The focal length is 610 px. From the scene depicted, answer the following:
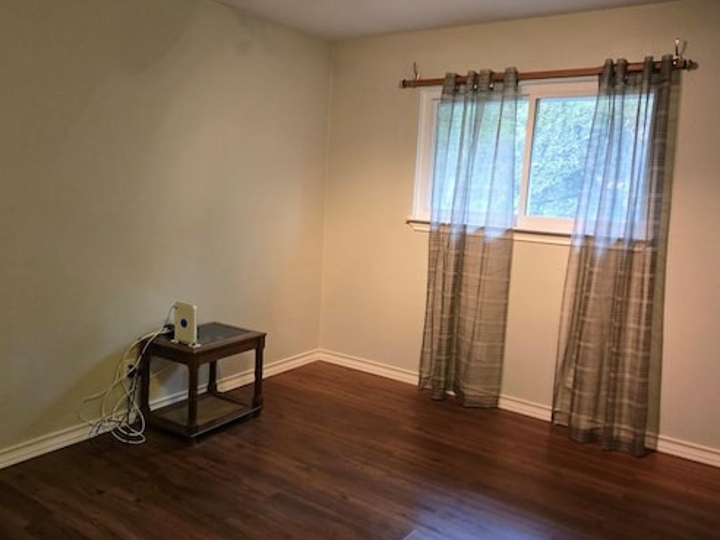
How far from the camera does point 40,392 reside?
2.84m

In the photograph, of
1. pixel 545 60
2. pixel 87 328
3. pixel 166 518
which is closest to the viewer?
pixel 166 518

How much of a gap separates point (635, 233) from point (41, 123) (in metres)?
3.00

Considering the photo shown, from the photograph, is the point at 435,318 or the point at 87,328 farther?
the point at 435,318

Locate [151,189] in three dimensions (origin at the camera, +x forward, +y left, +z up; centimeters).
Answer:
(323, 113, 44)

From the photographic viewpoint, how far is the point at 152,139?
3197 millimetres

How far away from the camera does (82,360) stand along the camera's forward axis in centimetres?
301

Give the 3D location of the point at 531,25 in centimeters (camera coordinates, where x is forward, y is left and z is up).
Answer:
(357, -99, 142)

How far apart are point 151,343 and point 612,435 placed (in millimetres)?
2532

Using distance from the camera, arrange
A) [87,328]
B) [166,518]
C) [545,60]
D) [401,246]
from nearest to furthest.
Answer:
1. [166,518]
2. [87,328]
3. [545,60]
4. [401,246]

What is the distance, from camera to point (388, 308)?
4313 millimetres

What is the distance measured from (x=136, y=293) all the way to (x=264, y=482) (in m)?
1.24

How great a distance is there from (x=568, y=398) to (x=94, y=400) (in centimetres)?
263

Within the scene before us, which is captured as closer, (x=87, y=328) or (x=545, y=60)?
(x=87, y=328)

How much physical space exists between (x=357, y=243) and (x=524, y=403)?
62.0 inches

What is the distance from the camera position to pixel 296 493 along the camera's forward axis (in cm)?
266

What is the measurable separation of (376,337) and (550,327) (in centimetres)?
126

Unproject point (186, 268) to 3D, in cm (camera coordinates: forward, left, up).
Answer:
(351, 102, 1)

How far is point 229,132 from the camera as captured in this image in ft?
12.0

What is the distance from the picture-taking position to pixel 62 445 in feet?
9.65

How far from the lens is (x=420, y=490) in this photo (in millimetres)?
2763

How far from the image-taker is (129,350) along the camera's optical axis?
3.24 m
